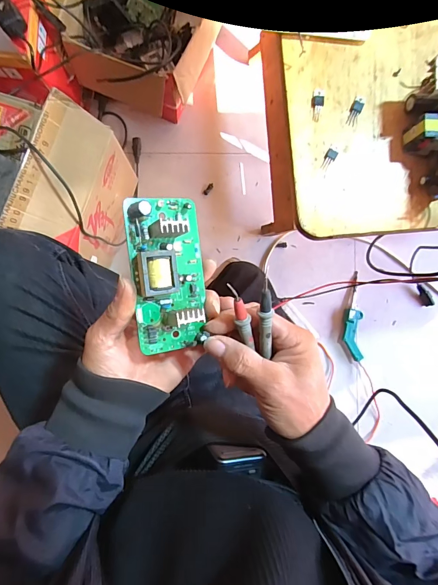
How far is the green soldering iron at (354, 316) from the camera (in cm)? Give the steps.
Edges: (354, 271), (355, 361)
Real size across the view ~ 22.8 cm
Apparent size = sqrt((355 - 354)**2 + (361 - 271)**2) = 90 px
Focal length ~ 350 px
Depth = focal length * real size / apparent size = 350 * 22.8 / 90 = 88.7 cm
